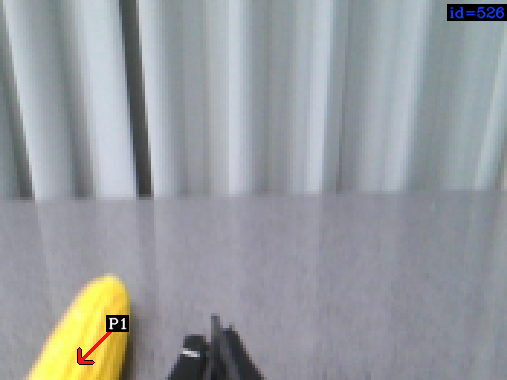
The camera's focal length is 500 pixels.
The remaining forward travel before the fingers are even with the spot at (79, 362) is 5.9in.
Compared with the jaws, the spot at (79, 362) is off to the left.
